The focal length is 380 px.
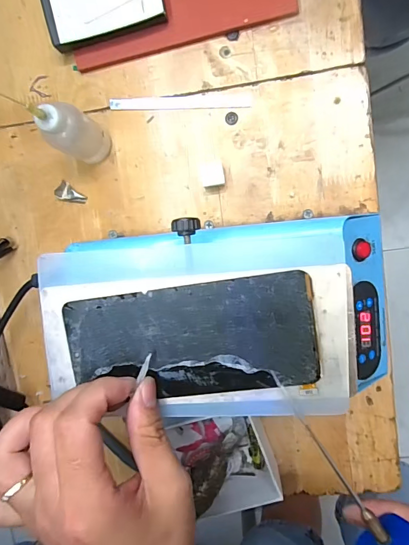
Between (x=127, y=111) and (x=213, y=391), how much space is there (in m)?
0.26

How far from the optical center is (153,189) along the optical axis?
13.97 inches

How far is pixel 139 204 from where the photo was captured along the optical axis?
1.176 ft

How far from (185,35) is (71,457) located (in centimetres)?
33.0

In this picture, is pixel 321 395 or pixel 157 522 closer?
pixel 157 522

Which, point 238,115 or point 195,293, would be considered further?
point 238,115

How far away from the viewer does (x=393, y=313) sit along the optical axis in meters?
1.02

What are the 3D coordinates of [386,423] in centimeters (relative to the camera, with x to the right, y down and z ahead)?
(17.0, 14.1, 35.3)

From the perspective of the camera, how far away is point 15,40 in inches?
13.55

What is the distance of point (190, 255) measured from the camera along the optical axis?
0.919 ft

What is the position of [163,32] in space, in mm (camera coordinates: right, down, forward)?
(-36, -207, 326)

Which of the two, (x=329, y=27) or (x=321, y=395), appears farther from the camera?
(x=329, y=27)

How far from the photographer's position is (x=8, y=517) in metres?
0.21

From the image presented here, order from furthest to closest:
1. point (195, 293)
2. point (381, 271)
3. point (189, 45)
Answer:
point (189, 45)
point (381, 271)
point (195, 293)

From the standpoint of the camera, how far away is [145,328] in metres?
0.23

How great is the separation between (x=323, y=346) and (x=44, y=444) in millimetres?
160

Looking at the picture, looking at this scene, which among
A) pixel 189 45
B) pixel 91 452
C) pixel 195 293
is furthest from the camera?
pixel 189 45

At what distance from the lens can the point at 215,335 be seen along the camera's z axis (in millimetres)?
225

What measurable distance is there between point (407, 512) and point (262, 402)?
0.362ft

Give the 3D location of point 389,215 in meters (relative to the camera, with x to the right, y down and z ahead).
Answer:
(0.481, -0.149, 0.983)

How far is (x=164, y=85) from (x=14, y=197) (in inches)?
7.01

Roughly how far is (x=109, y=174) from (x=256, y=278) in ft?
0.67

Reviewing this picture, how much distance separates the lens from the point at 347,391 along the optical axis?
0.722ft
